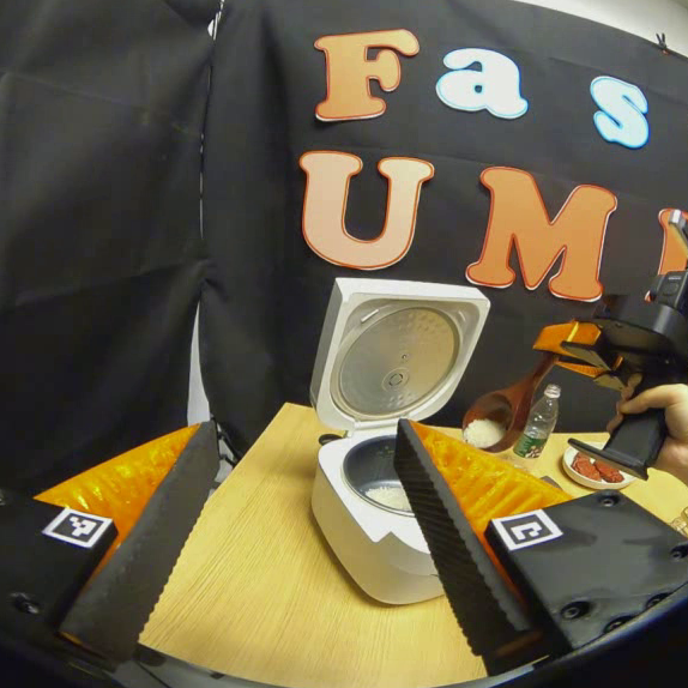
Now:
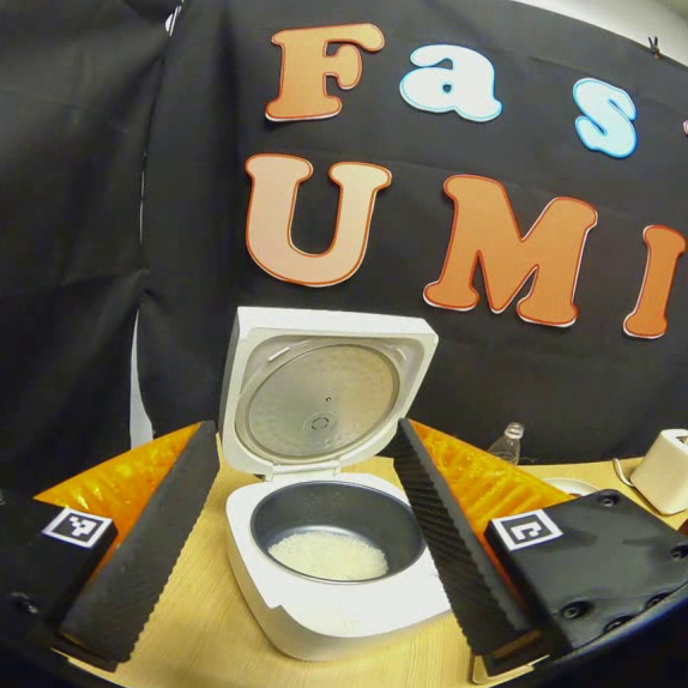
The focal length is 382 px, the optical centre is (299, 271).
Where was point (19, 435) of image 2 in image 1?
[95, 418]
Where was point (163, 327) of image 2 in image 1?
[223, 314]
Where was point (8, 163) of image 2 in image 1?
[87, 162]
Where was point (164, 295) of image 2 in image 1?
[223, 284]
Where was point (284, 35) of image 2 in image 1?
[326, 41]
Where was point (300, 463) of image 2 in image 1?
[377, 418]
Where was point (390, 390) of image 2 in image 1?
[451, 351]
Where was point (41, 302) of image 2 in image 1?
[118, 291]
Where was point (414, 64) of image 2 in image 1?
[447, 67]
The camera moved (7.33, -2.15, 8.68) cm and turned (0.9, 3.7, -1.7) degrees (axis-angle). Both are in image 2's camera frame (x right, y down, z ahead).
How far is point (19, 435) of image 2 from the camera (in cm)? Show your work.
Match in image 1: (95, 418)
Lens distortion: too large to triangulate
Depth by eye ≈ 53.0 cm
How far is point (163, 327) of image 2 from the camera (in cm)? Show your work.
Match in image 1: (223, 314)
Lens distortion: too large to triangulate
Depth by eye ≈ 94.5 cm
